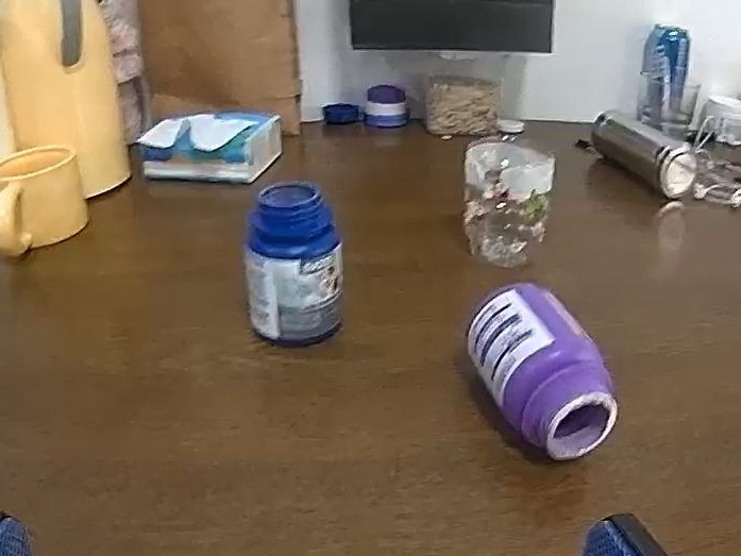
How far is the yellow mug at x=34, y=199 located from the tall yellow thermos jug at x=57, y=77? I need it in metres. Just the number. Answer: 0.141
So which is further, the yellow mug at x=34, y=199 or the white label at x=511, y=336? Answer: yellow mug
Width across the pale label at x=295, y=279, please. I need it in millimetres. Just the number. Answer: 59
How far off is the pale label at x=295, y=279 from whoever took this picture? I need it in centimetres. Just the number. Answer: 40.5
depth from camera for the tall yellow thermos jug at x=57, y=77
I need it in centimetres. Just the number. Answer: 59.9
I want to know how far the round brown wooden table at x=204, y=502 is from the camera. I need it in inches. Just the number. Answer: 12.8
